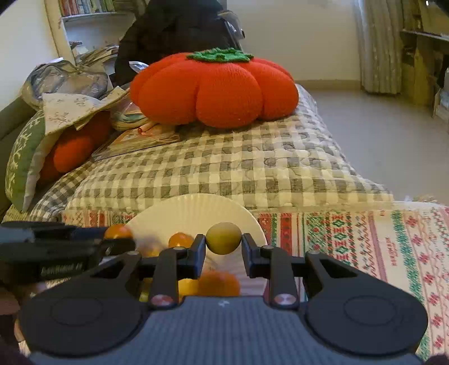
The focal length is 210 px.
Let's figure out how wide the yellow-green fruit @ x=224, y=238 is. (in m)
Something like 0.022 m.

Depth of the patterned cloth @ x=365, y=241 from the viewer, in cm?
Roughly 19.2 cm from the viewpoint.

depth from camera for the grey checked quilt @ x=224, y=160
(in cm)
It's 27.6 cm away.

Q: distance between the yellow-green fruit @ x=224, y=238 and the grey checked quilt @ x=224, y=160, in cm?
Around 16.6 cm.

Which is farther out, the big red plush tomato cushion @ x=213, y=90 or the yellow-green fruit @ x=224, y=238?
The big red plush tomato cushion lies farther out.

